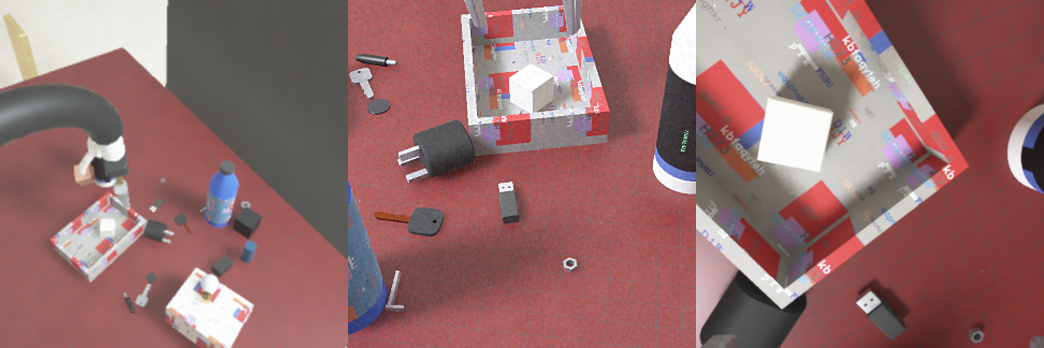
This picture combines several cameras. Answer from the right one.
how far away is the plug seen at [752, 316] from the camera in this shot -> Depth: 17.8 cm.
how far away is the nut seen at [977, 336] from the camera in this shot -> Depth: 24.6 cm.
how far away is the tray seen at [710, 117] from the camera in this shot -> Depth: 17.9 cm.
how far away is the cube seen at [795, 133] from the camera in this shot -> Depth: 15.9 cm.
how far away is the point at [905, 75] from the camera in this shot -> Depth: 15.6 cm.
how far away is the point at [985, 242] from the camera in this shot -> Depth: 23.0 cm.
